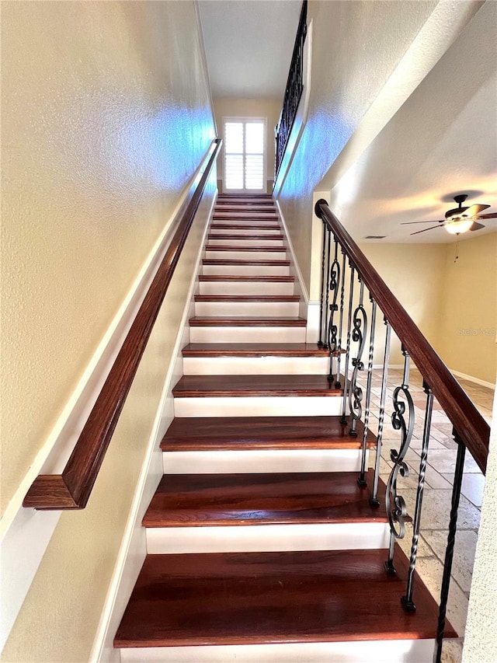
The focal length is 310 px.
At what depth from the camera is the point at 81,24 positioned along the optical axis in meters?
0.79

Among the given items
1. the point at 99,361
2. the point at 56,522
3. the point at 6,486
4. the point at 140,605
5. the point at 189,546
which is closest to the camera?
the point at 6,486

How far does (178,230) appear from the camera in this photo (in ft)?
5.07

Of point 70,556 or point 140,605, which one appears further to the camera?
point 140,605

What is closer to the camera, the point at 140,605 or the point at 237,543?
the point at 140,605

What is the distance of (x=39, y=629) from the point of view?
24.4 inches

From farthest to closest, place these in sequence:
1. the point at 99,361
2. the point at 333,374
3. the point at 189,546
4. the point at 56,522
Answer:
1. the point at 333,374
2. the point at 189,546
3. the point at 99,361
4. the point at 56,522

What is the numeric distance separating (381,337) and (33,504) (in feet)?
20.0

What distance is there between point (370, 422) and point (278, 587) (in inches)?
87.5

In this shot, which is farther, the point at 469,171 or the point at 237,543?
the point at 469,171

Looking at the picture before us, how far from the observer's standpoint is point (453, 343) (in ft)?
18.9

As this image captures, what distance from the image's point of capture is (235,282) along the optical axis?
2.76 m

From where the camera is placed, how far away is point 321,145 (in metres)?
2.00

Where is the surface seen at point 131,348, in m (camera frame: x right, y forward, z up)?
(-0.34, 0.89, -0.05)

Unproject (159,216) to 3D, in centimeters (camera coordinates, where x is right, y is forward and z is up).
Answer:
(-44, 151, 57)

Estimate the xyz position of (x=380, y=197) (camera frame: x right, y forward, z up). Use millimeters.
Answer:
(1148, 2670, 1165)

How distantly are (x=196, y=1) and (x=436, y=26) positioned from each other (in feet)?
9.71

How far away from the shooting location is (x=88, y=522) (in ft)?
2.67

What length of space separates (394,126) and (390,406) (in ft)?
10.4

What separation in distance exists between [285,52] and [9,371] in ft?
20.8

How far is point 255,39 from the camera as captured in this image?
4594mm

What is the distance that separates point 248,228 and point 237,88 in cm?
414

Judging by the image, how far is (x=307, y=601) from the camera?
1.03 meters
